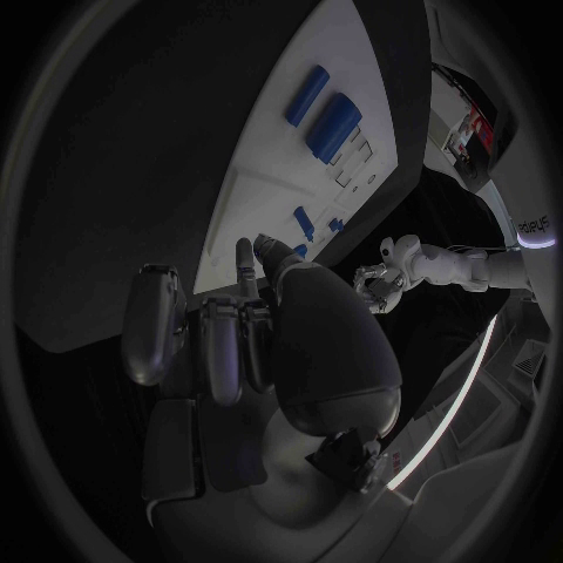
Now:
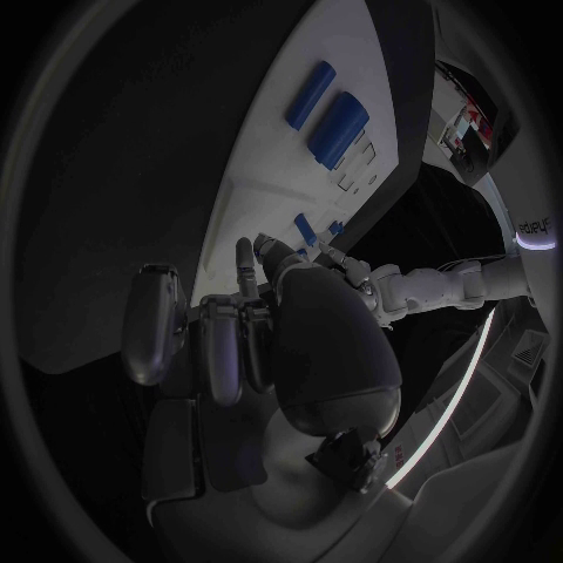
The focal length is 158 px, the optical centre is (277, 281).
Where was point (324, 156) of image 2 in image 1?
[320, 151]
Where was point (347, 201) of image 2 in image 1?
[347, 198]
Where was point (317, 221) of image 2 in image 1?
[317, 216]
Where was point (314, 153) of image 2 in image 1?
[312, 148]
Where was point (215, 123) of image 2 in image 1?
[223, 118]
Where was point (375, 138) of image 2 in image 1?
[371, 137]
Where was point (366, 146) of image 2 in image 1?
[362, 143]
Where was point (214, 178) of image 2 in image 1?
[220, 168]
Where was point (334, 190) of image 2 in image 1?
[333, 186]
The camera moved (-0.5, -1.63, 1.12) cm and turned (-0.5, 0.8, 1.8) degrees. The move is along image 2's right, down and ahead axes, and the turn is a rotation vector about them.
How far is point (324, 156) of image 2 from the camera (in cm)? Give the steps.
Match in image 1: (320, 151)
Lens distortion: too large to triangulate
Depth ~ 12.6 cm
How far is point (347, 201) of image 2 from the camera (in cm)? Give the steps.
Match in image 1: (347, 198)
Lens distortion: too large to triangulate
Depth ~ 29.3 cm
